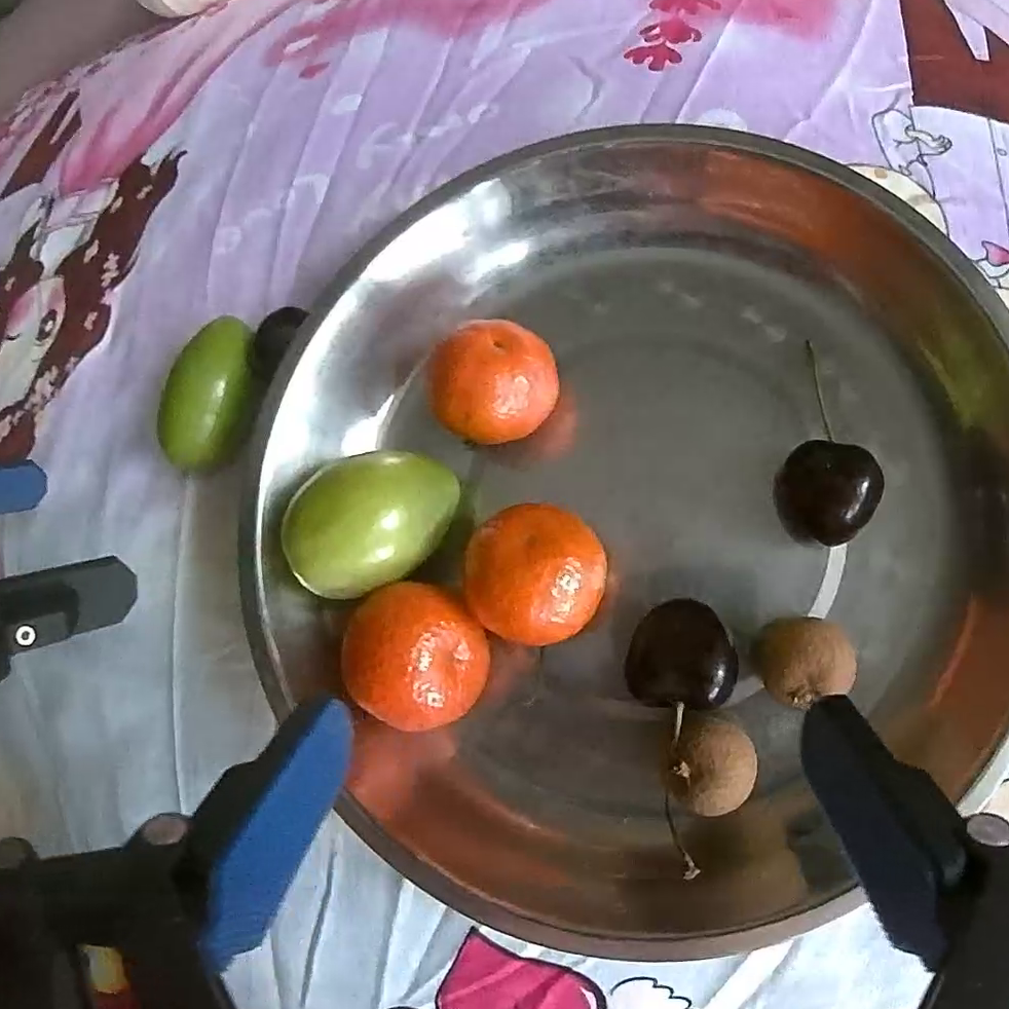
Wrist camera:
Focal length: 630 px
The distance from the camera to the cartoon-printed tablecloth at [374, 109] is 22.5 cm.
A gripper closing on the green mango needs an opening of about 3.6 cm.
The estimated depth of the round steel basin from the camera is 17.2 cm.
Measured end to end, the green mango is approximately 5.4 cm.
